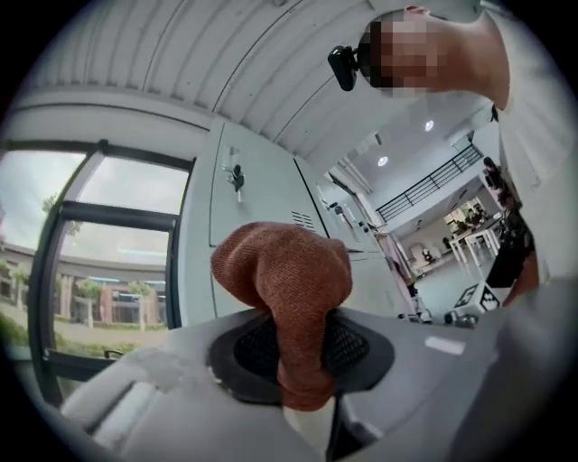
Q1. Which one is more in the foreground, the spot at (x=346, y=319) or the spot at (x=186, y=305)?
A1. The spot at (x=346, y=319).

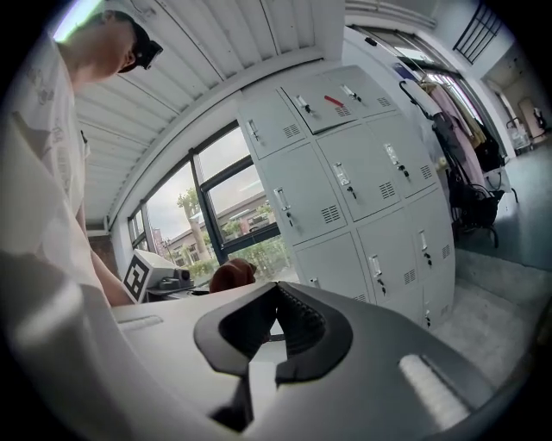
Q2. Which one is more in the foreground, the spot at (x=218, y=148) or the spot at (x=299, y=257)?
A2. The spot at (x=299, y=257).

